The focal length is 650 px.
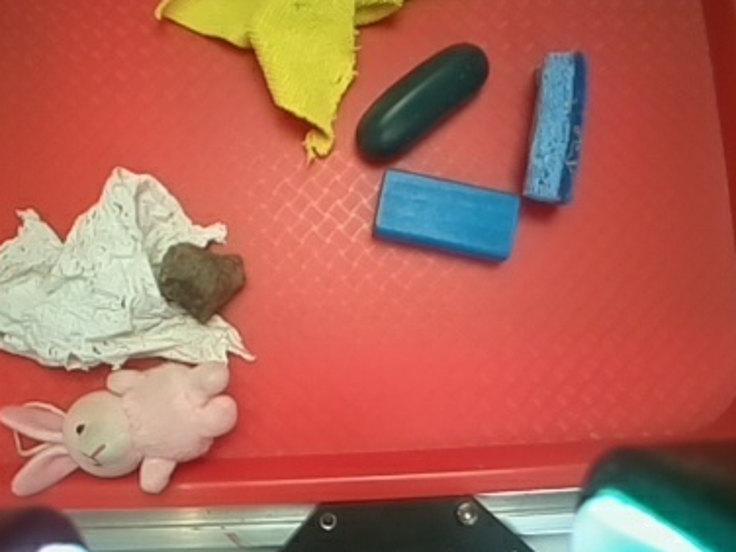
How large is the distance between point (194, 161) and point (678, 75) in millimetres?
235

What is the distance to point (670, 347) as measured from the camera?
11.72 inches

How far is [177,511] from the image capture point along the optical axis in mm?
278

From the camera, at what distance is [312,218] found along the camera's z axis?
0.298m

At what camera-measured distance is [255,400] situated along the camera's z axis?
0.938 ft

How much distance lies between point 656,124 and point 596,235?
63 millimetres

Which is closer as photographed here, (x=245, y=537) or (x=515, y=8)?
(x=245, y=537)

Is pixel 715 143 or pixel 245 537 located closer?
pixel 245 537

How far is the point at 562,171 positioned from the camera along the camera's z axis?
10.99 inches

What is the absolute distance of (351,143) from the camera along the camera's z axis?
30.3 centimetres

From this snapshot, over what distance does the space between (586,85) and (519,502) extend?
18.5cm

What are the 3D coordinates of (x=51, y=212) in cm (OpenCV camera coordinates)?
(-14.6, -3.0, 29.3)

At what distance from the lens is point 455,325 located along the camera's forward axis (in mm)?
294

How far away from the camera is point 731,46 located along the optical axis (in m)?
0.309

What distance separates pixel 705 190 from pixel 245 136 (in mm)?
219

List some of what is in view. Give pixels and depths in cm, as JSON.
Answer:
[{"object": "plastic pickle", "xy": [423, 100], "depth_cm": 29.1}, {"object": "red tray", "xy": [633, 327], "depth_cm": 29.8}]

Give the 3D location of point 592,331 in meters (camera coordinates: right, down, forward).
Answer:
(0.103, 0.025, 0.297)
